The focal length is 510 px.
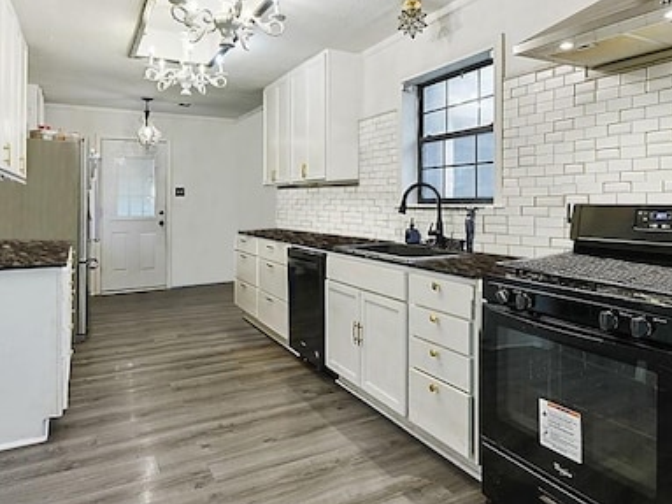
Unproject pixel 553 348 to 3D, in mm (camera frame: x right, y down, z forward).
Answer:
(716, 312, 1668)

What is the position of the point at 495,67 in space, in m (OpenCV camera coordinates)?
(0.89, -1.03, 2.72)

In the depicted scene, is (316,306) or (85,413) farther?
(316,306)

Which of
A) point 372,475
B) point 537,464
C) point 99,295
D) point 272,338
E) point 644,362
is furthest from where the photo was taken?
point 99,295

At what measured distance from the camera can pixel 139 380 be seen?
3.40 m

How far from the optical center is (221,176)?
7324 millimetres

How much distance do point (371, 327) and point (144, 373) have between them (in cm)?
171

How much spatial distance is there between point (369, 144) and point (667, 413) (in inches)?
120

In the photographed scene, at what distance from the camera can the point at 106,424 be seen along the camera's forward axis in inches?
109

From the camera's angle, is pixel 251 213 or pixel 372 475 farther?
pixel 251 213

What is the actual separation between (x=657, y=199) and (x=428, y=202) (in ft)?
5.16

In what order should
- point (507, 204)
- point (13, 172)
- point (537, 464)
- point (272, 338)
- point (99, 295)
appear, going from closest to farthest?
point (537, 464) < point (507, 204) < point (13, 172) < point (272, 338) < point (99, 295)

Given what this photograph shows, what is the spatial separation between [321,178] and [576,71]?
2.35 metres

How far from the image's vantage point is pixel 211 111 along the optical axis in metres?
6.80

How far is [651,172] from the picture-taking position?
201 cm

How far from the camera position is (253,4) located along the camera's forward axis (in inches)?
125

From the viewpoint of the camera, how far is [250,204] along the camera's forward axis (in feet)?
24.1

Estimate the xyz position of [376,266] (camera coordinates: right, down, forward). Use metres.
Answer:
(0.22, 0.07, 2.72)

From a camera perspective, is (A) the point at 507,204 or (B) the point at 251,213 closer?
(A) the point at 507,204

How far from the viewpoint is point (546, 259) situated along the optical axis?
210 cm

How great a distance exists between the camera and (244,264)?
4.77 m

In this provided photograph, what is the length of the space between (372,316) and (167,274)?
495 cm

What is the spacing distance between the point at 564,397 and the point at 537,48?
1280mm
